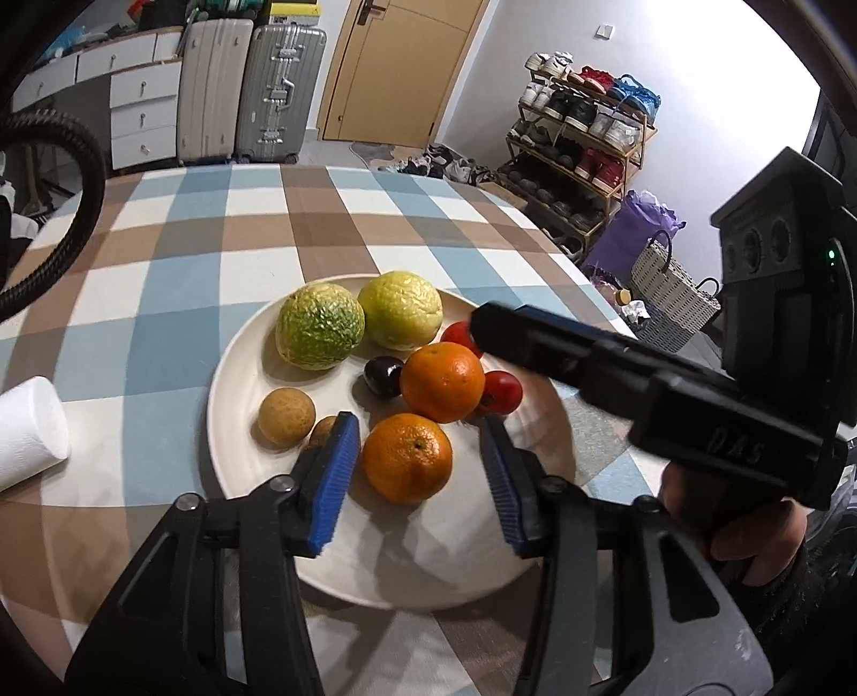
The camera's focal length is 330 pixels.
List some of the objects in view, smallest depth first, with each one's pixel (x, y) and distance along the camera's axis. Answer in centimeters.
- white plate: [449, 550], 13.5 cm
- dark purple grape: [382, 373], 17.3 cm
- red cherry tomato: [503, 393], 18.5 cm
- red cherry tomato: [458, 332], 20.6 cm
- woven basket: [678, 308], 82.5 cm
- gray suitcase: [282, 71], 104.1 cm
- purple bag: [640, 216], 108.5 cm

